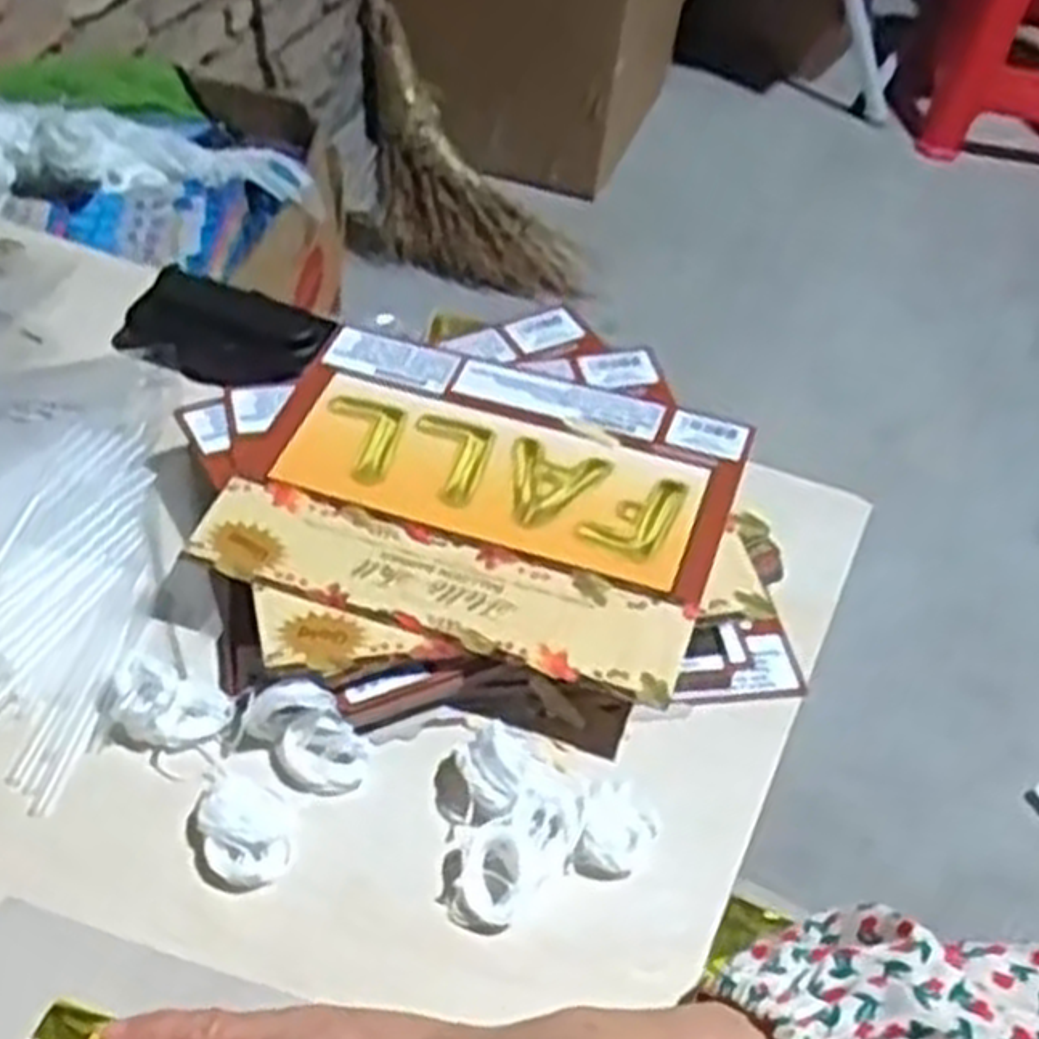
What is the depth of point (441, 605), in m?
0.481
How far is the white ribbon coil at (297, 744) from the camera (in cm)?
45.8
